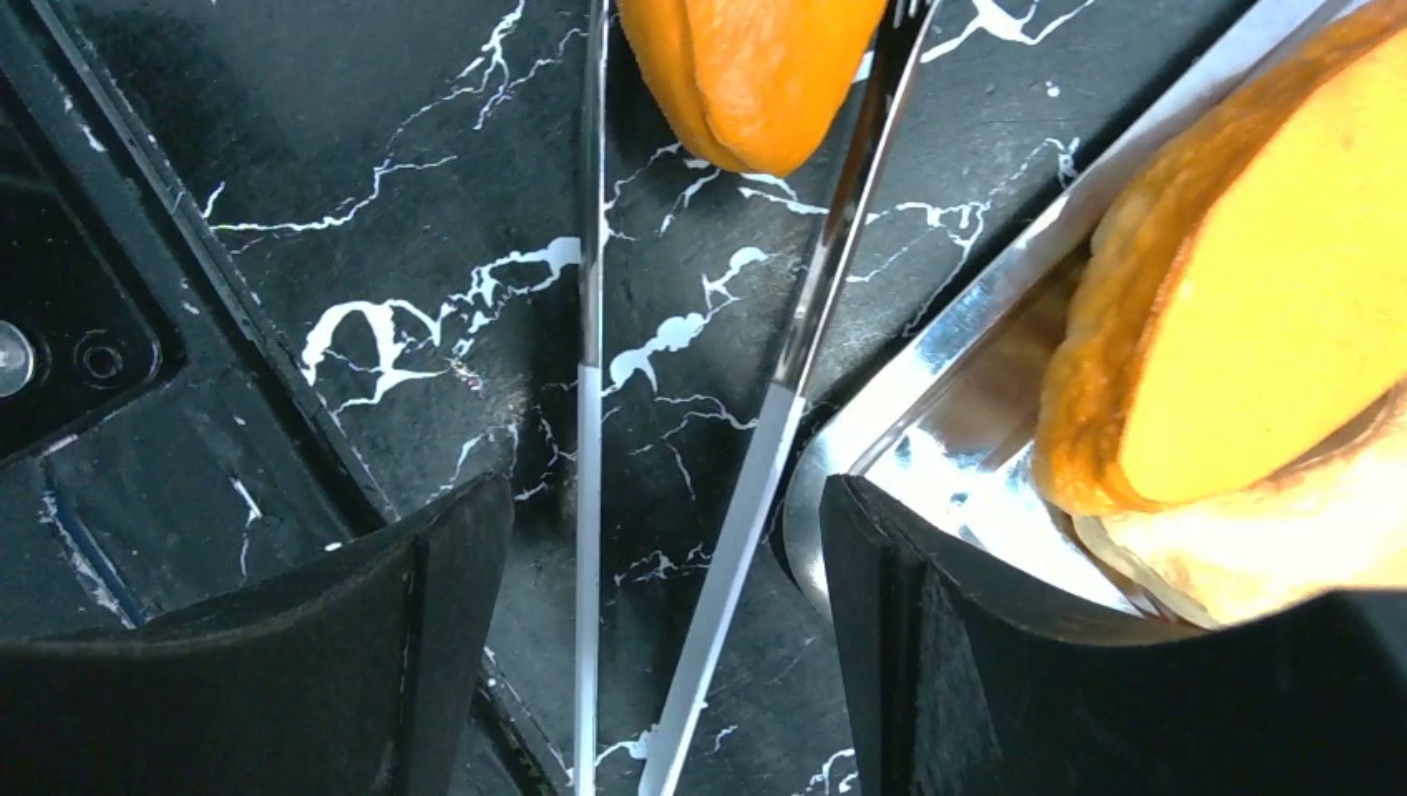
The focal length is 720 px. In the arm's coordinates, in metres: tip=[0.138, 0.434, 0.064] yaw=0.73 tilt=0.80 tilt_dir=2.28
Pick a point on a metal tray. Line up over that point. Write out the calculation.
Metal tray: pixel (929, 431)
Where the gripper would land: (666, 455)
Error right in the image ≈ 0.071 m
Error up in the image ≈ 0.006 m
Image right, in the arm's axes = (cos(yaw), sin(yaw)) = (cos(0.73), sin(0.73)) = (0.745, 0.667)
Image up, in the arm's axes = (-sin(yaw), cos(yaw)) = (-0.667, 0.745)
Move = error right * image right + error up * image up = 0.071 * (0.745, 0.667) + 0.006 * (-0.667, 0.745) = (0.049, 0.052) m
Target = tip + move = (0.138, 0.434) + (0.049, 0.052) = (0.187, 0.486) m
Distance to move = sqrt(0.049^2 + 0.052^2) = 0.071 m
Lined up before the move (within 0.02 m)? 0.071 >= 0.02, so no
